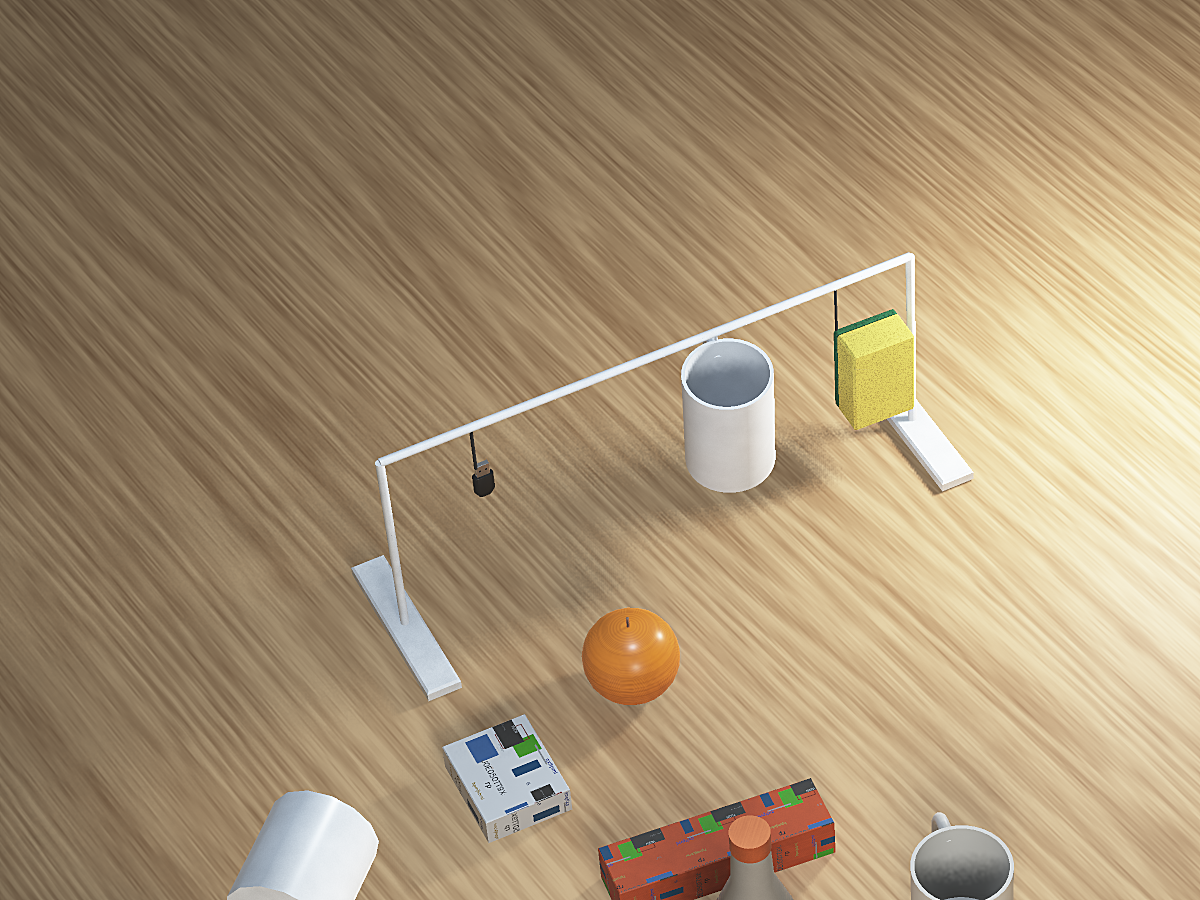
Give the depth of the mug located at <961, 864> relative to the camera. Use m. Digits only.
2.92
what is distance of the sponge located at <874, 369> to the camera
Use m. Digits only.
3.18
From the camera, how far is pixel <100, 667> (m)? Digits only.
3.18
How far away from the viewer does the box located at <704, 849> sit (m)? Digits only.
2.96
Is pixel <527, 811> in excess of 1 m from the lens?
Yes.
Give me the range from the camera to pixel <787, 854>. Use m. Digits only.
2.97
